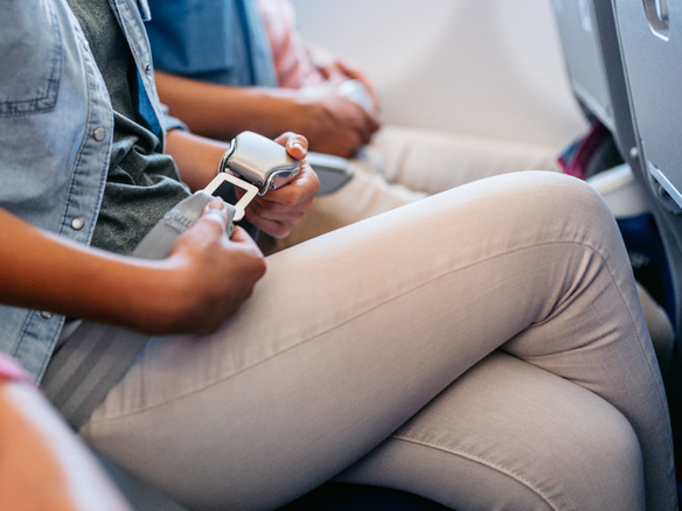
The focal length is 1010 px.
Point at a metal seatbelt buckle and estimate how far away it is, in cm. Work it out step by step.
Location: (253, 168)
Edges: (206, 193), (285, 151)
Apparent span = √((285 − 206)² + (193 − 151)²) = 89 px
Real span ≈ 7.3 cm
Distance = focal length × real span / apparent span = 1010 × 7.3 / 89 = 82.8 cm
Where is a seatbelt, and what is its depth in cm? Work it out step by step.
Location: (123, 344)
Edges: (55, 405), (268, 139)
Apparent span = √((268 − 55)² + (405 − 139)²) = 341 px
Real span ≈ 25.1 cm
Distance = focal length × real span / apparent span = 1010 × 25.1 / 341 = 74.3 cm
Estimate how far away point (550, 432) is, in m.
0.762
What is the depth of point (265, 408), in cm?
72.2
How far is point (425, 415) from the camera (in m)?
0.799
